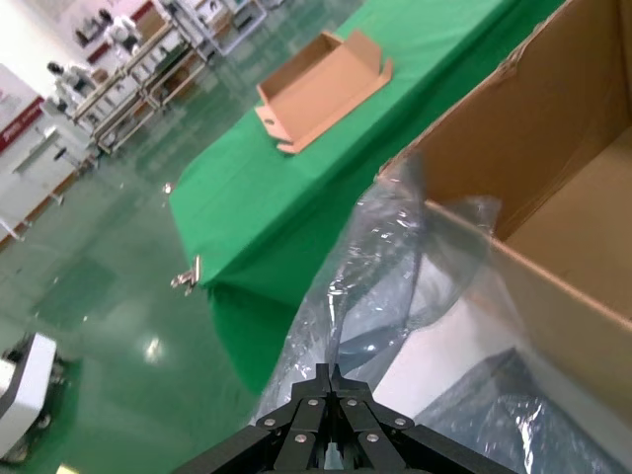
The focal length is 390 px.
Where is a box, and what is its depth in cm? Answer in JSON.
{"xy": [334, 73], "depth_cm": 89.2}
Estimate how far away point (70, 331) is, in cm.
299.8
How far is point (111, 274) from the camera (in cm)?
331.2
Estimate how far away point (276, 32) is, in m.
5.639
